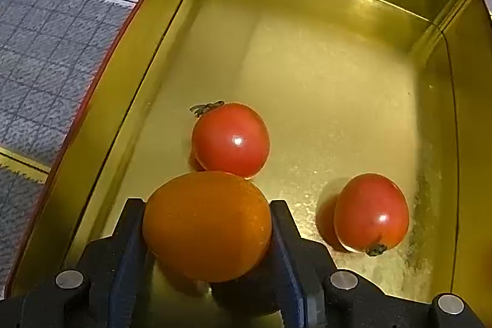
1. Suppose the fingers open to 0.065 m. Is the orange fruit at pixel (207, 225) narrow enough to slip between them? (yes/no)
Yes.
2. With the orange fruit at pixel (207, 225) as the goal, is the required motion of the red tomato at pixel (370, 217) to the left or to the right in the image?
left
